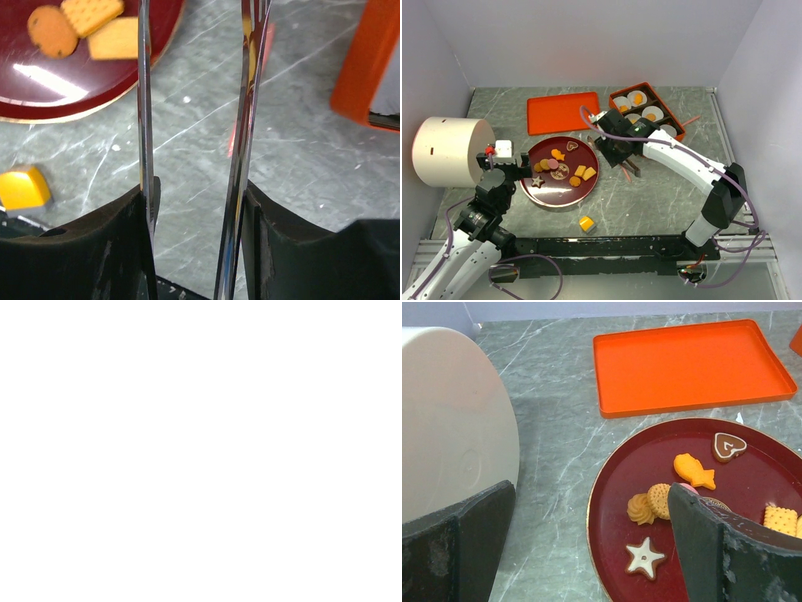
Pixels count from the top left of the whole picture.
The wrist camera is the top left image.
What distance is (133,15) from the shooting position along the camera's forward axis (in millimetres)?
251

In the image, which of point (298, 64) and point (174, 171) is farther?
point (174, 171)

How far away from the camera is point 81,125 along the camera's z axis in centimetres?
29.2

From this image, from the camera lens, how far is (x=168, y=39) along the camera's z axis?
238mm

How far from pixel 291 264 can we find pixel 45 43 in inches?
10.96

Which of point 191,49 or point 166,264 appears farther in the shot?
point 166,264

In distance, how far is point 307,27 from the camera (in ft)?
0.872

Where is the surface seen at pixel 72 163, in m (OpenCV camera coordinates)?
(-0.142, 0.016, 0.308)

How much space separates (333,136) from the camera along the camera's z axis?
12.34 inches

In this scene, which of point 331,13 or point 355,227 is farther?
point 331,13

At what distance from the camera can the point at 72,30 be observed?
247mm

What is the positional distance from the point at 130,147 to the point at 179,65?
0.345 ft

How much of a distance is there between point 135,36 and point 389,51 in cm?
22.2

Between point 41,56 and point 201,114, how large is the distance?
164mm

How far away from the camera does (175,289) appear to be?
0.389 meters

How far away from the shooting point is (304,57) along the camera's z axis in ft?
0.909

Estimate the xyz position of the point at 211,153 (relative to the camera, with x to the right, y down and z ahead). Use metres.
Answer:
(0.013, 0.004, 0.312)
